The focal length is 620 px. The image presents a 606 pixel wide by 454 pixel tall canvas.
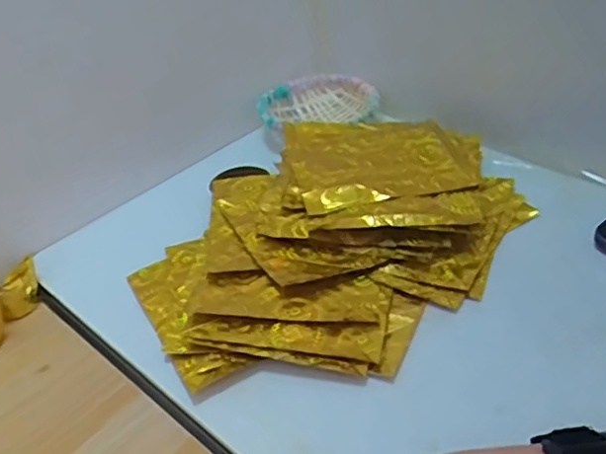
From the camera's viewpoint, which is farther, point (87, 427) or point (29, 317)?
point (29, 317)

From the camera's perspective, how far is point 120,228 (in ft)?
2.190

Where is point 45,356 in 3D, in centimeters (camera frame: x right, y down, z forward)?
(-19.2, 9.7, 47.0)

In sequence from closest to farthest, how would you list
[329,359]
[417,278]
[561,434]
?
[561,434]
[329,359]
[417,278]

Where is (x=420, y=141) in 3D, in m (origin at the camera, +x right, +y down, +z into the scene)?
(0.109, -0.079, 0.566)

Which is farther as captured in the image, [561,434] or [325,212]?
[325,212]

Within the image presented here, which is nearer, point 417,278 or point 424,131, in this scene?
point 417,278

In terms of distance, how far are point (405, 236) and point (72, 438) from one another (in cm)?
27.5

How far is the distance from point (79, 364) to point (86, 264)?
218 mm

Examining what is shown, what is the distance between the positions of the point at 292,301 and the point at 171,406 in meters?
0.108

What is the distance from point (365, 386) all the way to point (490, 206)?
8.43 inches

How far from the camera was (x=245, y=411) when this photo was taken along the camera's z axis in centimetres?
38.6

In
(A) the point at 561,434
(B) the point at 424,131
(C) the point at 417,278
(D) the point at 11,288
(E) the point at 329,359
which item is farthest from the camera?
(B) the point at 424,131

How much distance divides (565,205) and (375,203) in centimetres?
17.8

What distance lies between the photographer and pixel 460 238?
48.0cm

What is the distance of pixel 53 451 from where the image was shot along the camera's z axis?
409 millimetres

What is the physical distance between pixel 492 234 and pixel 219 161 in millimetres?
310

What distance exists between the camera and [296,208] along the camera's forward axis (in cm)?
51.0

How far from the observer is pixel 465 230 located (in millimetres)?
474

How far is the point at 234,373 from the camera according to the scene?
40.9 centimetres

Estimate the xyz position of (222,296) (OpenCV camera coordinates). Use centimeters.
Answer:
(-5.9, 5.1, 45.8)

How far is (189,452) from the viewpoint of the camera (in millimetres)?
386

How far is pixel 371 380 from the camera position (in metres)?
0.397
